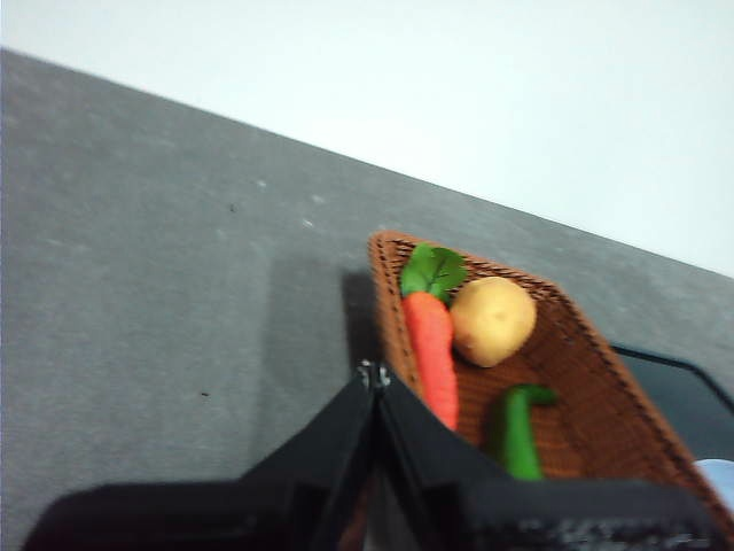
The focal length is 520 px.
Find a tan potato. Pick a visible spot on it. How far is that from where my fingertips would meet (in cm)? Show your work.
Where the fingertips would meet: pixel (375, 381), depth ≈ 13.3 cm
Tan potato: pixel (492, 320), depth ≈ 37.3 cm
Ahead = object depth - fingertip depth = 37.3 - 13.3 = 24.0 cm
Right of the fingertips ≈ 8.4 cm
Down from the fingertips ≈ 0.5 cm
Total distance = √(ahead² + right² + down²) = √(24.0² + 8.4² + 0.5²) = 25.4 cm
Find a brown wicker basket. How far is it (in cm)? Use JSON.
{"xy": [596, 389], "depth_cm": 38.2}
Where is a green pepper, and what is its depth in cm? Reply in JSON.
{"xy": [516, 432], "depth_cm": 30.9}
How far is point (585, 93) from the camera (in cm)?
80.1
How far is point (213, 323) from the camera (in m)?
0.349
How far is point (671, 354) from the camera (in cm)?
60.9
